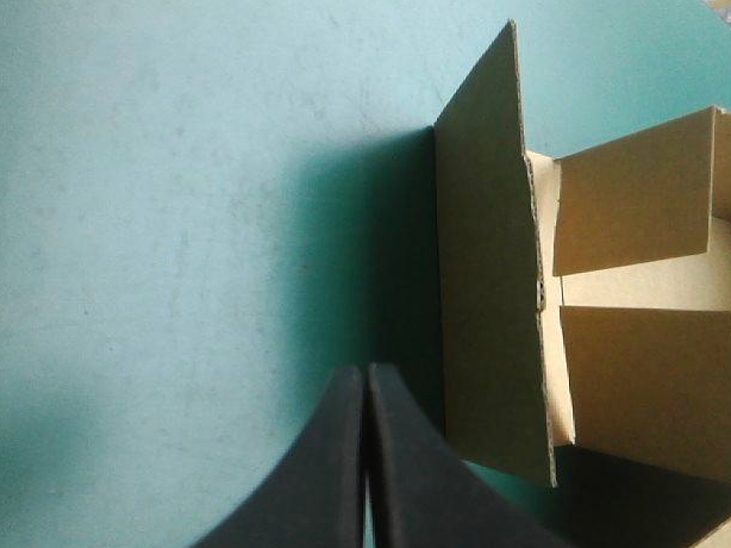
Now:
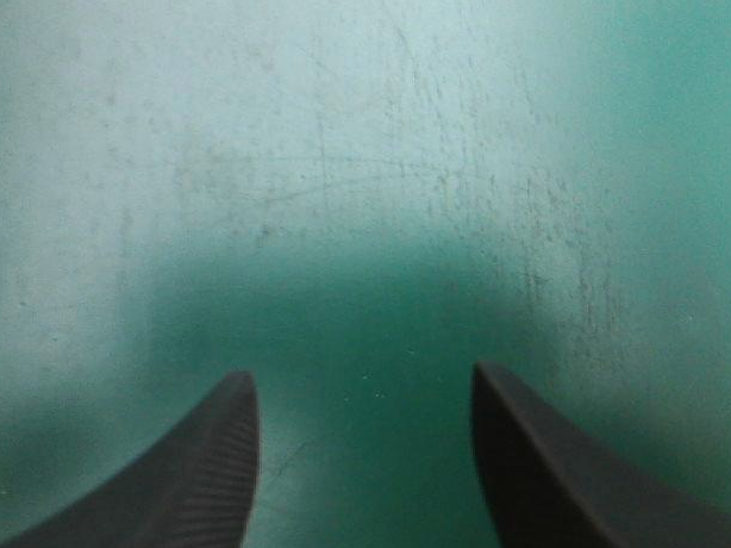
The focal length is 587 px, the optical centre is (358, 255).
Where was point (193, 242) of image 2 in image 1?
[237, 269]
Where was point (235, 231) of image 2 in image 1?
[275, 263]
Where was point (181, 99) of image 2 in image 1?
[240, 136]
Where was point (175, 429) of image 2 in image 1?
on the gripper
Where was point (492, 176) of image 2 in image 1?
hidden
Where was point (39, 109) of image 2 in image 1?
[116, 132]
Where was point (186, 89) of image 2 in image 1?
[245, 128]
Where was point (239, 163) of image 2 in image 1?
[285, 200]
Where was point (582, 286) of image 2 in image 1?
hidden
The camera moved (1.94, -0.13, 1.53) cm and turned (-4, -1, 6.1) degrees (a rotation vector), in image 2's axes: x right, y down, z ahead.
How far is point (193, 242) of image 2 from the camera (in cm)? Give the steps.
Same point in image 1: (237, 269)
Lens distortion: small
With the camera's turn undone = (237, 269) rotated by (4, 1, -6.1) degrees = (248, 240)
Disparity in x = 248 − 193 = 55 px
Pixels from centre = 248 − 358 = -110 px
Depth = (focal length × move right − pixels from centre × move ahead) ÷ disparity = (587 × 1.94 − (-110) × 1.53) ÷ 55 = (1138.78 − (-168.3)) ÷ 55 = 1307.08 ÷ 55 = 23.8 cm
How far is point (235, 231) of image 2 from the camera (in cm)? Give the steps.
Same point in image 1: (275, 263)
Lens distortion: small
With the camera's turn undone = (275, 263) rotated by (4, 1, -6.1) degrees = (284, 230)
Disparity in x = 284 − 235 = 49 px
Pixels from centre = 284 − 358 = -74 px
Depth = (focal length × move right − pixels from centre × move ahead) ÷ disparity = (587 × 1.94 − (-74) × 1.53) ÷ 49 = (1138.78 − (-113.22)) ÷ 49 = 1252 ÷ 49 = 25.6 cm
